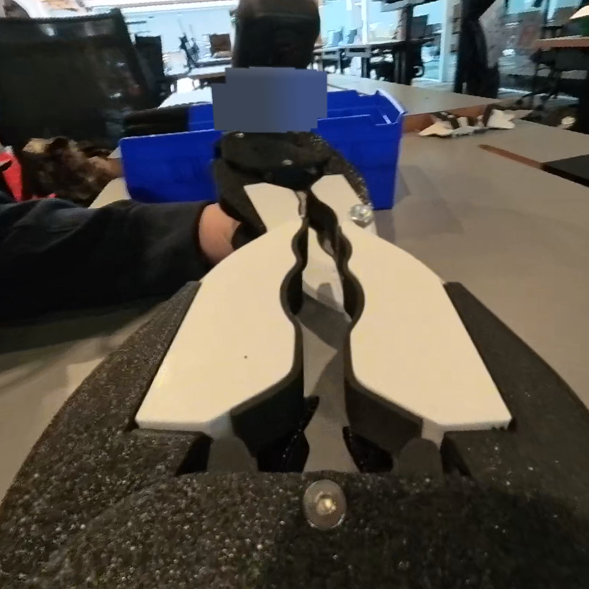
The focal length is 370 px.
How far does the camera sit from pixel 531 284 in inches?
10.08

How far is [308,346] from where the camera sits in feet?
0.791

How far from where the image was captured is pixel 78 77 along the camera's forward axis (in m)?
1.232

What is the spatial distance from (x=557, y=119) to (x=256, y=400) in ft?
9.485

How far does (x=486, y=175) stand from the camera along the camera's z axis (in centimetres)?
43.7

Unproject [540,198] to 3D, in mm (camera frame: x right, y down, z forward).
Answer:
(268, -104, 364)

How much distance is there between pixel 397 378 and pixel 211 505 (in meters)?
0.037

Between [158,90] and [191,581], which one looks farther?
[158,90]

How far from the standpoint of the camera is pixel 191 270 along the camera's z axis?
279 millimetres

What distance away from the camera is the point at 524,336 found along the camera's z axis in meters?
0.219

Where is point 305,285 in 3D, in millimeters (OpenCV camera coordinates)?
(7, -6, 182)

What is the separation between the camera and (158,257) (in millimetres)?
274

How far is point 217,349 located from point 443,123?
67.8cm

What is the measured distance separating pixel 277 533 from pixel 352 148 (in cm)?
34.7

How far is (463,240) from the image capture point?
12.50 inches

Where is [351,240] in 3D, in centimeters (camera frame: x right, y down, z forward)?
(1.8, -1.7, 11.0)

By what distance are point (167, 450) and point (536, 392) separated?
65 mm

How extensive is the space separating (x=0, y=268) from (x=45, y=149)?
3.065ft

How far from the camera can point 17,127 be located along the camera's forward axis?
4.070 feet
